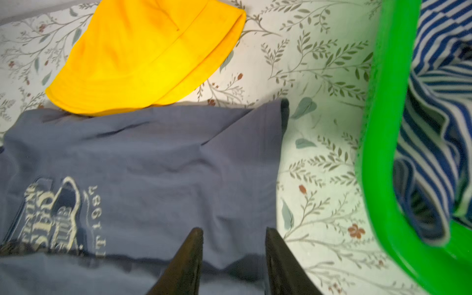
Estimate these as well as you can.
Measured against the claw, the yellow bucket hat lies left.
To bring the jaws onto the yellow bucket hat vertically in the wrist view, the gripper should travel 0.098 metres up.
Moving straight along its axis, the tool tip reaches the level of the yellow bucket hat after 0.193 metres.
Right now, the grey-blue cloth at pixel (110, 184) is 0.239 metres from the gripper tips.
